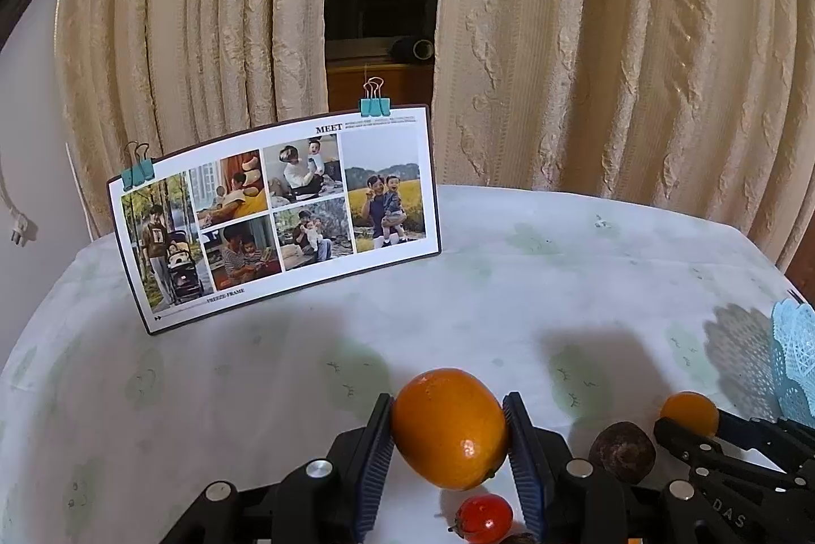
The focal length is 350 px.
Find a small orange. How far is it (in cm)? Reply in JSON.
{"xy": [447, 424], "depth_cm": 9.7}
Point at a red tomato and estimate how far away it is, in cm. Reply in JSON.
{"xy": [485, 515], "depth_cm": 14.2}
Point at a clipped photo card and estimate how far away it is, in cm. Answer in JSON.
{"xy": [247, 216], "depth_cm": 23.9}
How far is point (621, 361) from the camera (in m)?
0.244
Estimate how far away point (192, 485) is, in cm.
14.7
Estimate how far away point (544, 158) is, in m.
0.533
